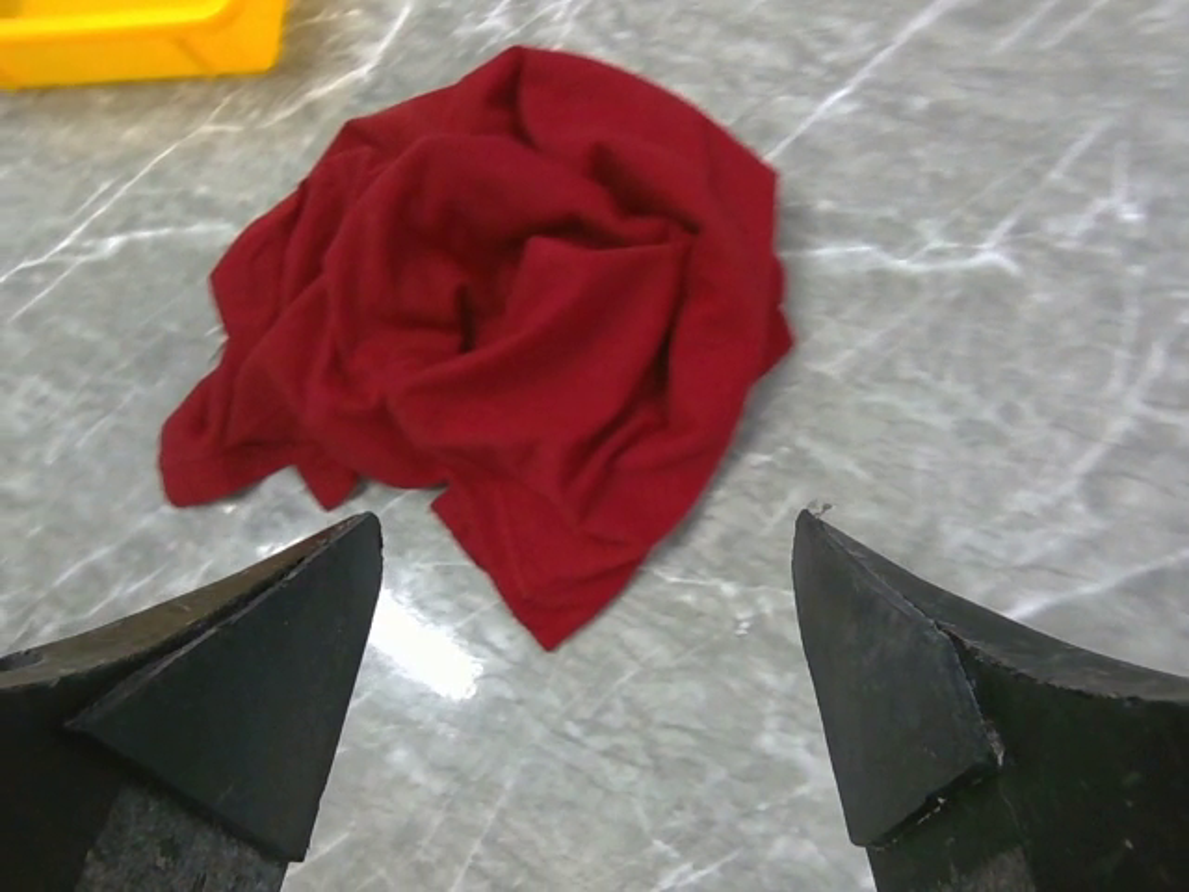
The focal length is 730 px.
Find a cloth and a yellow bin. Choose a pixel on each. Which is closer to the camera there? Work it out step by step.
Cloth: pixel (509, 301), depth ≈ 33.5 cm
Yellow bin: pixel (56, 41), depth ≈ 44.0 cm
Comparison: 33.5 < 44.0
Closer to the camera: cloth
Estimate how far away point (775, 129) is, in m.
0.405
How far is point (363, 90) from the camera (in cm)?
45.4
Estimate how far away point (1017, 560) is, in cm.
34.0
